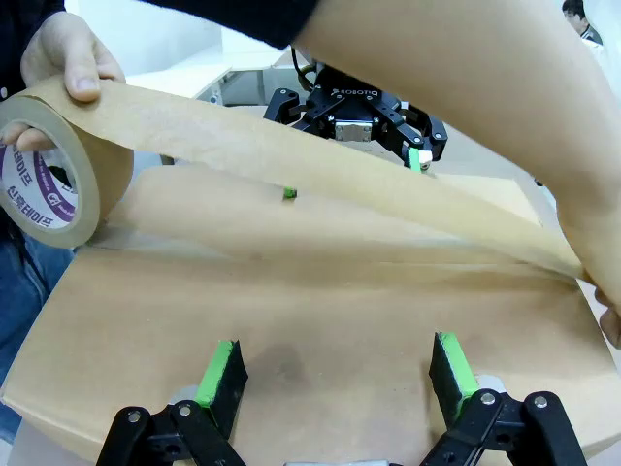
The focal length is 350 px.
Pixel (81, 225) is at a depth of 20.0 centimeters.
Pixel (482, 342) is at a depth of 16.4 centimeters.
Pixel (369, 386) is at a depth of 14.9 centimeters.
Pixel (415, 401) is at a depth of 14.2 centimeters.
Pixel (207, 194) is at a depth of 26.9 centimeters.
Pixel (245, 373) is at a depth of 15.0 centimeters.
Along the camera's viewing axis, pixel (95, 263) is 20.7 centimeters out.
As the crow flies, pixel (415, 401) to pixel (245, 373) is 7.8 centimeters.
